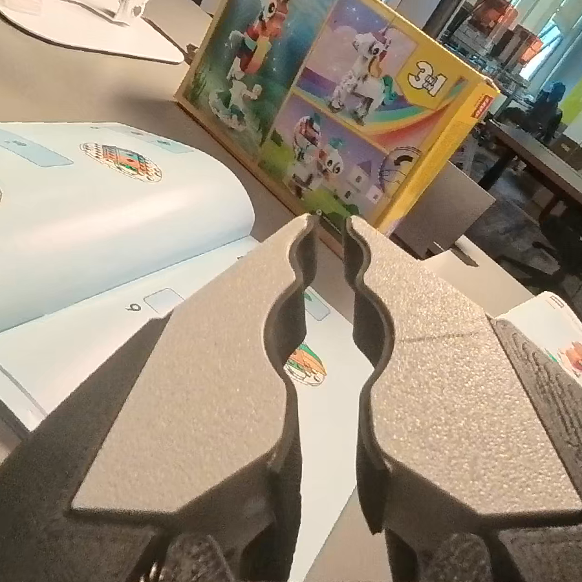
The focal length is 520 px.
the spot at pixel (35, 320) camera depth: 19.0 centimeters
the spot at pixel (387, 99) distance from viewpoint: 30.8 centimeters
camera range to the spot at pixel (116, 38): 43.5 centimeters
